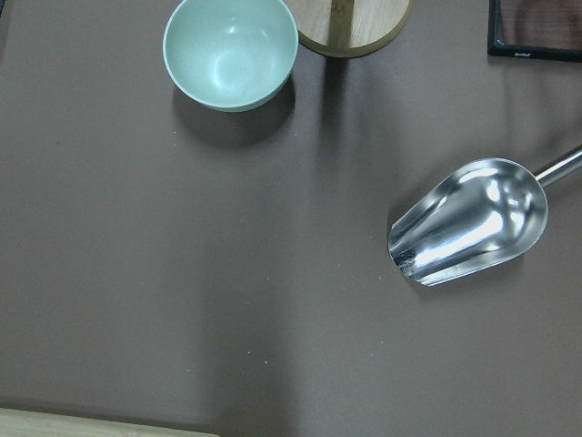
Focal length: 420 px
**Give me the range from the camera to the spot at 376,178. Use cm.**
44.2 cm

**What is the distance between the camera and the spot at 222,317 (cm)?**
43.0 cm

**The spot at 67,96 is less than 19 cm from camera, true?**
no

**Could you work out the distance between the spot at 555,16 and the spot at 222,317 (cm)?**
47.8 cm

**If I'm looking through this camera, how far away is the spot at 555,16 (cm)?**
45.1 cm

